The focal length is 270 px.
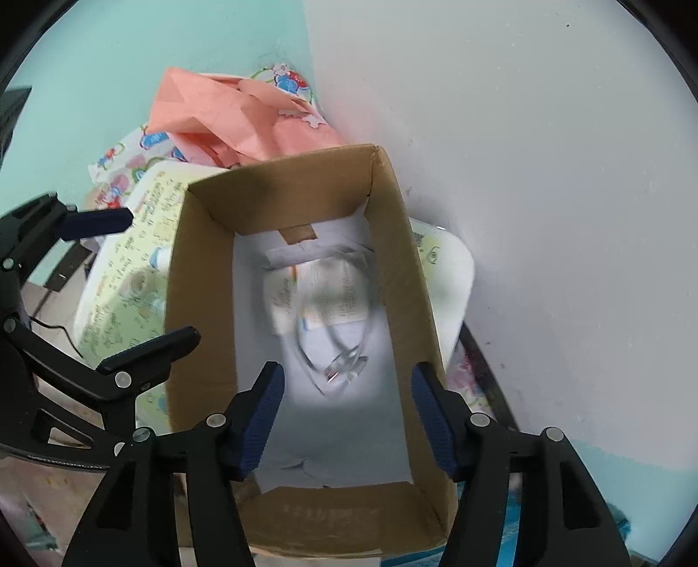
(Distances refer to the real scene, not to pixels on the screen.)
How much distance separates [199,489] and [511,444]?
85mm

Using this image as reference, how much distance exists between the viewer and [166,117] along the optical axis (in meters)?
0.225

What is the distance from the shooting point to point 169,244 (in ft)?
0.952

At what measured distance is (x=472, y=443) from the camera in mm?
64

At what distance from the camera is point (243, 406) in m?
0.080

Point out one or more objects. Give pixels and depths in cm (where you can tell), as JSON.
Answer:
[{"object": "open cardboard box", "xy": [201, 305]}, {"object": "printed card", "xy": [323, 297]}, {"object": "black cable", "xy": [60, 327]}, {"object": "crumpled pink paper bag", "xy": [227, 118], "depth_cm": 24.1}]

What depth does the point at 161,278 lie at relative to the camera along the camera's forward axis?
11.02 inches

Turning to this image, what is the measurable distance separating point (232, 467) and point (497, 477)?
6.9 centimetres

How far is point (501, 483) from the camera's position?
1.76 inches

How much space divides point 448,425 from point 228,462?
6.5 centimetres

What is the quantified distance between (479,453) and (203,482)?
2.82 inches

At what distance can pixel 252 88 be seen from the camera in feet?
0.806

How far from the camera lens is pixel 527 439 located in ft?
0.199

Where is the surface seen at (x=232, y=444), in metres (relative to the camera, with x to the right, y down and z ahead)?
(-0.033, 0.044, 0.064)

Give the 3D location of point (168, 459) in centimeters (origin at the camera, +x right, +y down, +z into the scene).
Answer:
(-5.1, 4.8, 5.3)
